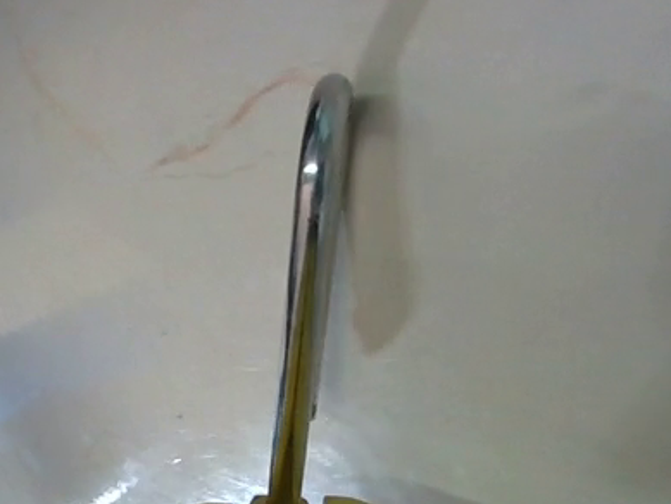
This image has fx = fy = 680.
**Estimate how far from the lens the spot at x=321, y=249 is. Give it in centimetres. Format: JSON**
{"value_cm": 9.0}

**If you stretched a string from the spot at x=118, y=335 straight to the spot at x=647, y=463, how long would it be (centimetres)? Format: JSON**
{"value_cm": 10.8}

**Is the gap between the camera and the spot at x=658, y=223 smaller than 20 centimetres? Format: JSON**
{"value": true}

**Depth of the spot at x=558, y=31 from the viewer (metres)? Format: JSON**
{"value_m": 0.067}

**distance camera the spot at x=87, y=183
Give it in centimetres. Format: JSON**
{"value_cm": 13.2}

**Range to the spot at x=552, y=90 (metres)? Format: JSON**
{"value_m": 0.069}

